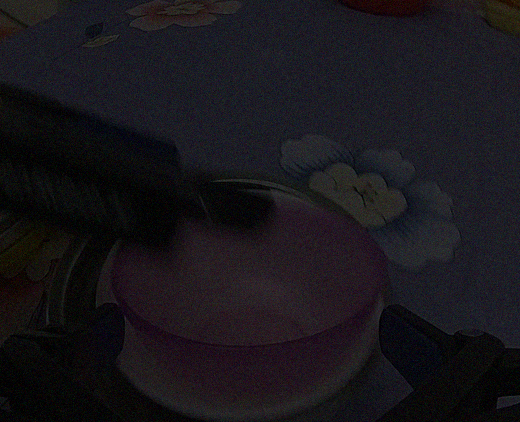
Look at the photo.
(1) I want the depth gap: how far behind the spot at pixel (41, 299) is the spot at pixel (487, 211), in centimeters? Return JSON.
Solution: {"estimate_cm": 5.3}
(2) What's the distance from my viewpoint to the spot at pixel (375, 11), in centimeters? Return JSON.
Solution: {"estimate_cm": 59.3}
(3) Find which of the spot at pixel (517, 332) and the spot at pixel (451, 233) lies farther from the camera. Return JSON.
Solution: {"estimate": "spot at pixel (451, 233)"}
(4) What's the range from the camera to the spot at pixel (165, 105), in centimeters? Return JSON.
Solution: {"estimate_cm": 38.6}
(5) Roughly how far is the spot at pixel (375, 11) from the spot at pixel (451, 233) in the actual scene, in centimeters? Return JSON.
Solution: {"estimate_cm": 44.3}
